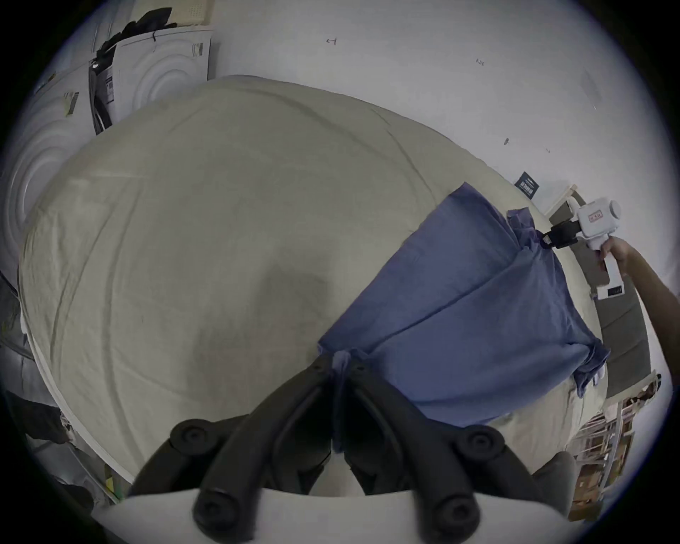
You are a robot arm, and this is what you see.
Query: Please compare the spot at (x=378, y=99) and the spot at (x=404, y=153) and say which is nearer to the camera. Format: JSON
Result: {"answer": "spot at (x=404, y=153)"}
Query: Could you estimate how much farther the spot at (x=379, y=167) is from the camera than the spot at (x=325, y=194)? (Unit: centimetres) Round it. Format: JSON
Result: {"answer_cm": 7}
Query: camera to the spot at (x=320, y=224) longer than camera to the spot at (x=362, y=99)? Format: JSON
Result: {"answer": false}
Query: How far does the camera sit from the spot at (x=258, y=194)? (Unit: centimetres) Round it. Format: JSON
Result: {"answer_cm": 17}
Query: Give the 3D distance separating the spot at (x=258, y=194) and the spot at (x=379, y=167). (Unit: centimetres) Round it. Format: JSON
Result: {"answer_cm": 18}
